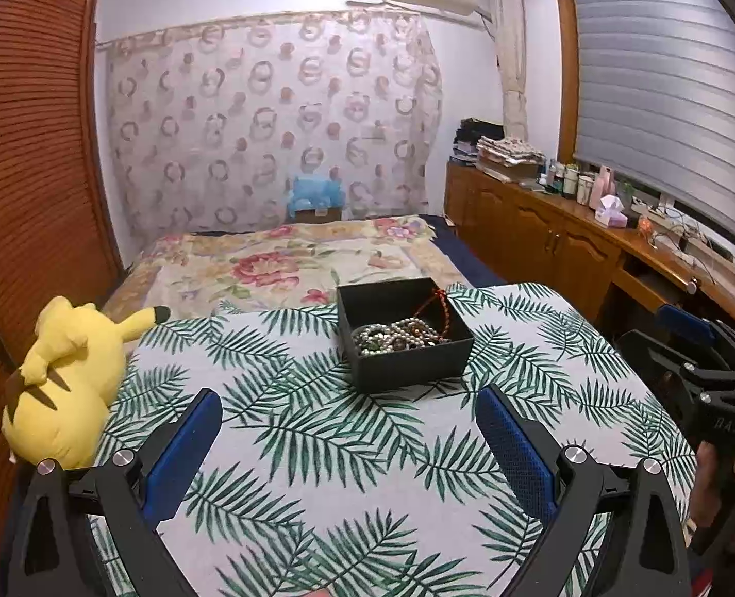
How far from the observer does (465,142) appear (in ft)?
6.58

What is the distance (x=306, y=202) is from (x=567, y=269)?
160.7cm

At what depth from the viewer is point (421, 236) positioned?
145.3 cm

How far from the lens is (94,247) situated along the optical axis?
0.87 meters

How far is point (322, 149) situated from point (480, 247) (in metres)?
1.24

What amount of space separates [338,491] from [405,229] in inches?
54.75

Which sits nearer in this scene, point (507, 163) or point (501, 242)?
point (507, 163)

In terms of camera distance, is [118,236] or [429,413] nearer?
[429,413]

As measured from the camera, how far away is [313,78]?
1673 millimetres

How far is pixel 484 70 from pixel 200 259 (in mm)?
2328

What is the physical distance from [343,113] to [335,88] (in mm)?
188

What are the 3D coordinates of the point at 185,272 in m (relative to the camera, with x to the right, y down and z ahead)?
(-0.710, -0.102, 1.098)

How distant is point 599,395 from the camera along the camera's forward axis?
31.1cm

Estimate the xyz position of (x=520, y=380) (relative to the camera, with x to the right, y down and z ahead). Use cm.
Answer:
(18.4, 9.7, 34.1)

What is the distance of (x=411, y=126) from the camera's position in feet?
6.45

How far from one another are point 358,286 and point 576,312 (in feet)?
1.23

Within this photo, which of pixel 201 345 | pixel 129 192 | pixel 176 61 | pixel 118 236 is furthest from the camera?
pixel 118 236

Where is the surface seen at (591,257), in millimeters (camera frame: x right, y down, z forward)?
(987, -179, 1131)

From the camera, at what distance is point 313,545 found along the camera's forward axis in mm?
189

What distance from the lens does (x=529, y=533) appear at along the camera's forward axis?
0.19m

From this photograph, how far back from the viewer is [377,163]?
2.07 meters

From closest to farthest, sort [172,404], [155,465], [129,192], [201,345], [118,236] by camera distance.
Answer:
[155,465] < [172,404] < [201,345] < [129,192] < [118,236]

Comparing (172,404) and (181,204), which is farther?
(181,204)
